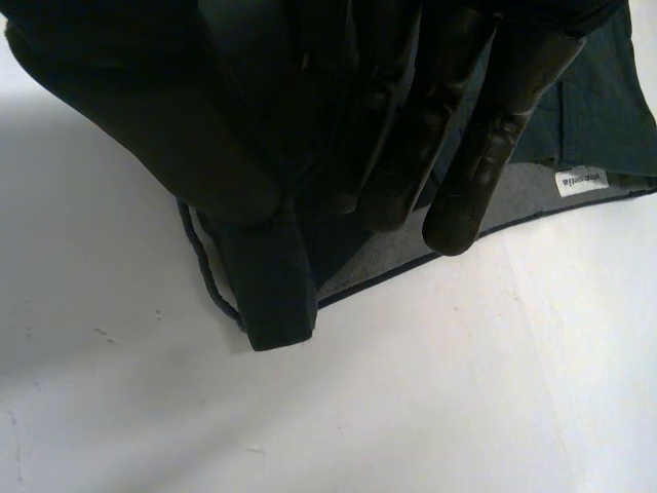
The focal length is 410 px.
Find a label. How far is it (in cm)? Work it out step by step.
Pixel: (582, 182)
Edge pixels: (578, 166), (584, 192)
Apparent span = sqrt((584 - 578)^2 + (192 - 166)^2) = 27 px
Actual span ≈ 1.9 cm
Depth = focal length * actual span / apparent span = 410 * 1.9 / 27 = 28.9 cm
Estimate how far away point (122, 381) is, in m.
0.122
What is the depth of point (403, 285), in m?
0.186
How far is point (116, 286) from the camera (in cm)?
12.5
